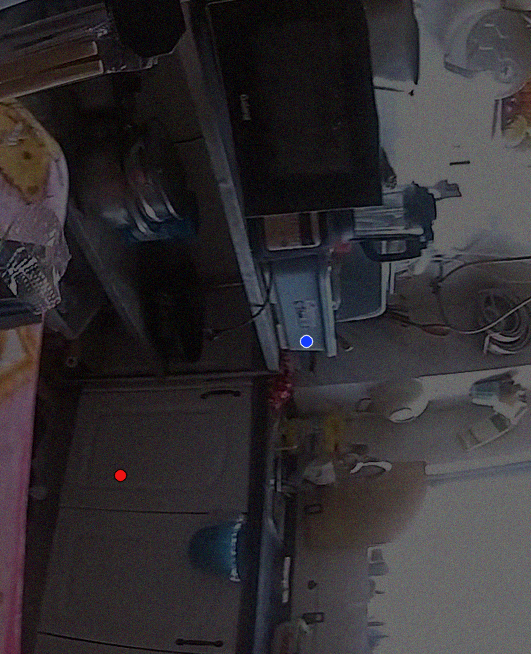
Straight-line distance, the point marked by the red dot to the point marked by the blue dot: 0.7 m.
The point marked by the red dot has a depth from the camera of 1.6 m.
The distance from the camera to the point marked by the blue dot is 1.6 m.
